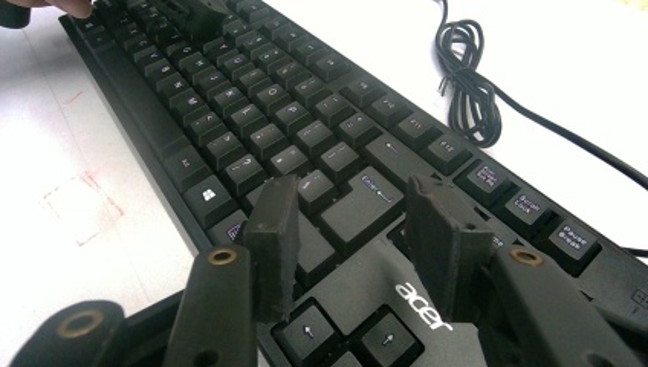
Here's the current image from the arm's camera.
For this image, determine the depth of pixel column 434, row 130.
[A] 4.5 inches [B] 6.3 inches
B
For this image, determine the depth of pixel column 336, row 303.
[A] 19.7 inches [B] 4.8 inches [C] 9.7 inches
B
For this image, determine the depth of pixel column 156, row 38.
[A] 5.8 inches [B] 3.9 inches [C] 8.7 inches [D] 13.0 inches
C
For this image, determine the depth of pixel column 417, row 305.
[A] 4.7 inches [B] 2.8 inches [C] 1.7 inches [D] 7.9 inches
A
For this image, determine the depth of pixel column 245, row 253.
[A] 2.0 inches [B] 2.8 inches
B
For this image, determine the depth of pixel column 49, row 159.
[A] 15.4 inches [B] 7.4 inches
B
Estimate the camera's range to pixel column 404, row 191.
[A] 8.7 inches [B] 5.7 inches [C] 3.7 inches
B
